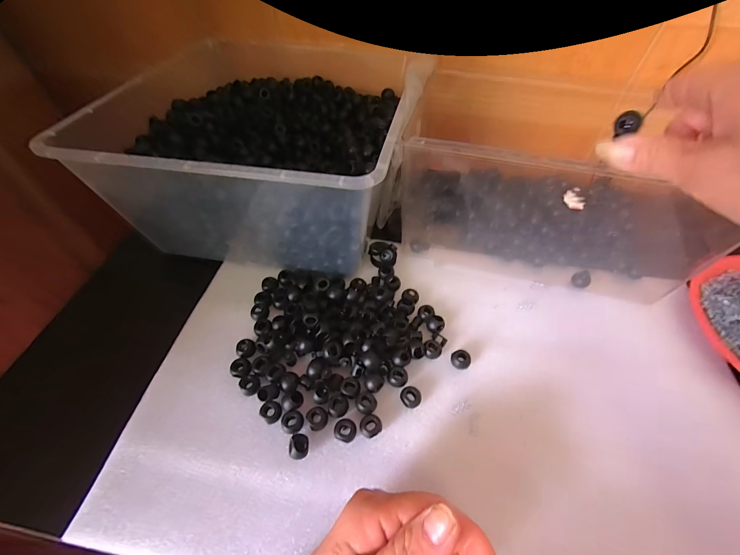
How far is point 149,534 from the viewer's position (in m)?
0.23

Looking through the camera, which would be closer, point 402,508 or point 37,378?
point 402,508

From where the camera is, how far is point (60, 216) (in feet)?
1.28

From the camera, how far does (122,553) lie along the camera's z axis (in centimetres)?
21.8

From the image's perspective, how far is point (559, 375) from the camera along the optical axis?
0.29 m

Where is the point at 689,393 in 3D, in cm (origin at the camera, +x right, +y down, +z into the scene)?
(27.5, 10.0, 28.2)

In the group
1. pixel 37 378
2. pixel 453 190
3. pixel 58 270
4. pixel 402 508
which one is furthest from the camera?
pixel 58 270

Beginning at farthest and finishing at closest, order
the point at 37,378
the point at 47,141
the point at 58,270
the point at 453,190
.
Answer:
the point at 58,270 > the point at 453,190 > the point at 37,378 > the point at 47,141

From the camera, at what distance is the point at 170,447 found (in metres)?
0.26

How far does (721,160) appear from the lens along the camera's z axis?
15.9 cm

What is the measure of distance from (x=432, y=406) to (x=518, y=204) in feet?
0.92

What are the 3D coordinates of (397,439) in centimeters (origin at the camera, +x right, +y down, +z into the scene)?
(2.2, 13.1, 26.4)

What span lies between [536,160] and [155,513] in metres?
0.38

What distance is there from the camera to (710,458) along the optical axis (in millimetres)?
253

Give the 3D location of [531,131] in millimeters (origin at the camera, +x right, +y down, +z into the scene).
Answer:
(223, -201, 451)

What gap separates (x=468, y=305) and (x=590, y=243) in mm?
181

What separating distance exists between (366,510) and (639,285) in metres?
0.36

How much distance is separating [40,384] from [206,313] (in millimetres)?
158

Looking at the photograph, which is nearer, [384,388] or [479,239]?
[384,388]

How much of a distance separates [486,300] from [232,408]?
0.871 feet

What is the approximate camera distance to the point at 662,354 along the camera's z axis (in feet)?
0.99

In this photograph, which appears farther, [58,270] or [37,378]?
[58,270]

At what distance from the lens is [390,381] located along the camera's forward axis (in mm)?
286
